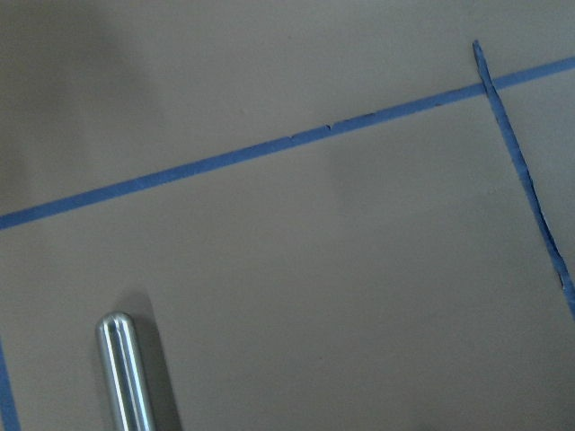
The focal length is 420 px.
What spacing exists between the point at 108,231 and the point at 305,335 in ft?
0.49

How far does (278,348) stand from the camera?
0.28 metres

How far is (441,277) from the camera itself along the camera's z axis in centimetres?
29.5

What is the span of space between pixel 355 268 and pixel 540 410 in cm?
16.1

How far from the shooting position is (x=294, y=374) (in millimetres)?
276

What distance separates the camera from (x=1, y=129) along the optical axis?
283 millimetres

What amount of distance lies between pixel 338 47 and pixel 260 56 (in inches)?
2.29

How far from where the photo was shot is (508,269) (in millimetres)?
301

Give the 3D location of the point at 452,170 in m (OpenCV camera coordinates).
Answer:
(0.120, -0.035, 0.306)

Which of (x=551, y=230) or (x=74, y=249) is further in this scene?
(x=551, y=230)

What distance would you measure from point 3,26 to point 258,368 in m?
0.30

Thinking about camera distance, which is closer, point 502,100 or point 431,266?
point 431,266

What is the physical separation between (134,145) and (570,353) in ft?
1.12

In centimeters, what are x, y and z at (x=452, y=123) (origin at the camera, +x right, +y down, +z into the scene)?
(12.2, -7.0, 31.1)

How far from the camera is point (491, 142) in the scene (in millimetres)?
313

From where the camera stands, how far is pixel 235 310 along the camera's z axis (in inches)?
11.00

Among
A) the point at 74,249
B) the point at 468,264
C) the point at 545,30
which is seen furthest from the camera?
the point at 545,30

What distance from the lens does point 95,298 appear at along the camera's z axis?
27.2cm

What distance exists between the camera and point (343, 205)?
0.29 meters

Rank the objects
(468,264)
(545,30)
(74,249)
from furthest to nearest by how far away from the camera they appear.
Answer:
(545,30), (468,264), (74,249)

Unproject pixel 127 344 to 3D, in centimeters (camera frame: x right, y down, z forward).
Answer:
(-10.3, 8.1, 26.9)

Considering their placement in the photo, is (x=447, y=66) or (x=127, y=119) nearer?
(x=127, y=119)

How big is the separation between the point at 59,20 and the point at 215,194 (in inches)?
6.63
